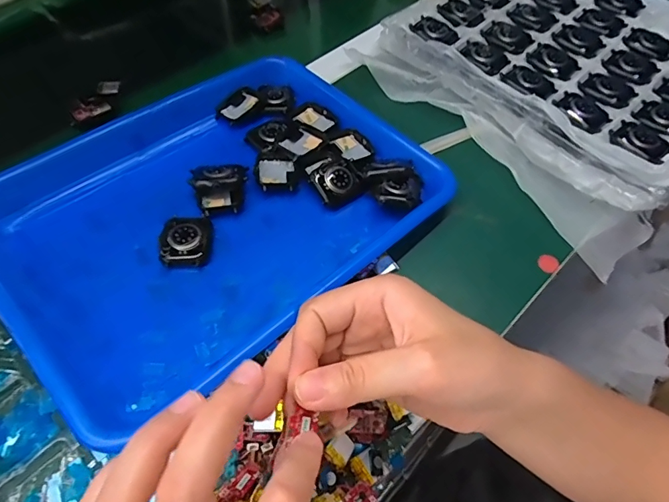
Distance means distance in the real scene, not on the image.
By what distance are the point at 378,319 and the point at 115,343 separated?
0.178 meters

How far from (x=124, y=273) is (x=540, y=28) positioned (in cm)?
44.8

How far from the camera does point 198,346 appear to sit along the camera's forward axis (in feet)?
0.971

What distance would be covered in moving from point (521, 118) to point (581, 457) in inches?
11.17

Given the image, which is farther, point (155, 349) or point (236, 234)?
point (236, 234)

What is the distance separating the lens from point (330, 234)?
35.8cm

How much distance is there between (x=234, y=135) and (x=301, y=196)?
0.098m

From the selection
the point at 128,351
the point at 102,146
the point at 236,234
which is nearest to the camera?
the point at 128,351

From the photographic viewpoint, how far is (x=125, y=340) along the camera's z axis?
11.49 inches

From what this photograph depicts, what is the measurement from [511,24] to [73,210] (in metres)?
0.446

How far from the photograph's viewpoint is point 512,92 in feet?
1.318

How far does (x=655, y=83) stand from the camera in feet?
1.365

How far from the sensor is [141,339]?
0.965ft

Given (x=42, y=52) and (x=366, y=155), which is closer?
(x=366, y=155)

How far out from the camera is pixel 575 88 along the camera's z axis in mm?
412

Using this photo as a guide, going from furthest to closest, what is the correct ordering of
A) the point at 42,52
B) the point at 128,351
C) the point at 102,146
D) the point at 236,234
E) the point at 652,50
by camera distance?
the point at 42,52, the point at 652,50, the point at 102,146, the point at 236,234, the point at 128,351

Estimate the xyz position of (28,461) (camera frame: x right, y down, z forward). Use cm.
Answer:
(-18.7, 12.9, 27.7)

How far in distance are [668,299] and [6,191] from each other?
0.917 metres

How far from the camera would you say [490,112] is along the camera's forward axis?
0.435 m

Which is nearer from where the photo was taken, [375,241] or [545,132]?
[375,241]

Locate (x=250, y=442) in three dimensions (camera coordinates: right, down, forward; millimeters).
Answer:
(-49, 111, 263)

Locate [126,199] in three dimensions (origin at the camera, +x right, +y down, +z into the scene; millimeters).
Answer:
(-173, -43, 374)

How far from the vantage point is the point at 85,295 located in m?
0.309
